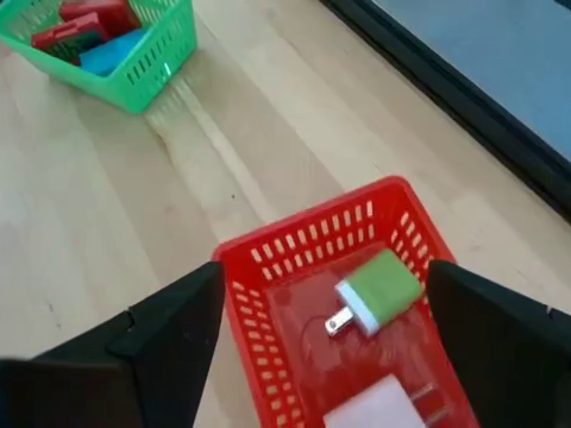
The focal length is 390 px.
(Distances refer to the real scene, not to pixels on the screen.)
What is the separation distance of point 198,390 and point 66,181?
28.7cm

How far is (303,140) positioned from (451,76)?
0.119 metres

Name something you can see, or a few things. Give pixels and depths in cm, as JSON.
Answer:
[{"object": "plug adapter", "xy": [376, 293], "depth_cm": 21.0}]

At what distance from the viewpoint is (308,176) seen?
28.4cm

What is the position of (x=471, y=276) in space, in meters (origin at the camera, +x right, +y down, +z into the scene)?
(0.044, 0.015, 0.091)

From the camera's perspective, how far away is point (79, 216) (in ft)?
0.985

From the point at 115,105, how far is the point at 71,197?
92 mm

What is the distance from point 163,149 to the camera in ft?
1.032

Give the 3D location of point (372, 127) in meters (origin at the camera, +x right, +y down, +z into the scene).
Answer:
(0.067, -0.066, 0.292)

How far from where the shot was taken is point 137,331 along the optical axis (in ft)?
0.219

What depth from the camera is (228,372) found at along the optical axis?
0.237m

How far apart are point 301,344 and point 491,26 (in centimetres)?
156.8

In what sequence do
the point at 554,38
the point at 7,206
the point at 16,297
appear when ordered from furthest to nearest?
1. the point at 554,38
2. the point at 7,206
3. the point at 16,297

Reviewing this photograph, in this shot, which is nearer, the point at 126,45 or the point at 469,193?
the point at 469,193

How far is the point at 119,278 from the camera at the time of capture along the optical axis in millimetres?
273

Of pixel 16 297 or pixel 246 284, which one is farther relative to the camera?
pixel 16 297

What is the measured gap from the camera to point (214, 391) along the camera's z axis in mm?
234

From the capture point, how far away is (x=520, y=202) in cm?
25.1
